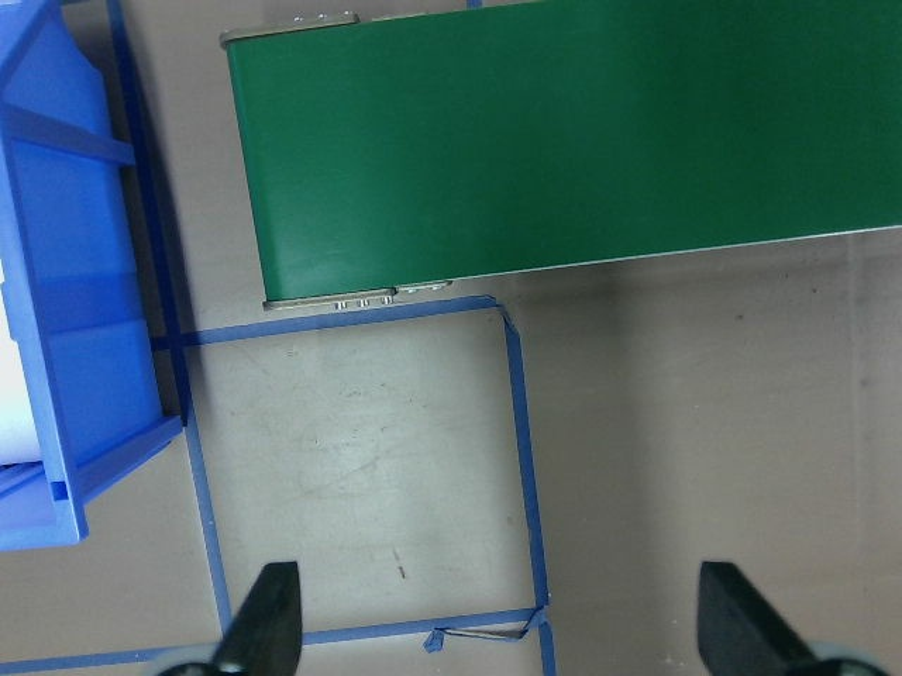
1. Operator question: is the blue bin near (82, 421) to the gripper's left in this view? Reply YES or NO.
YES.
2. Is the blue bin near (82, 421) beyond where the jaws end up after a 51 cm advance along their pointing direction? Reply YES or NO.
NO.
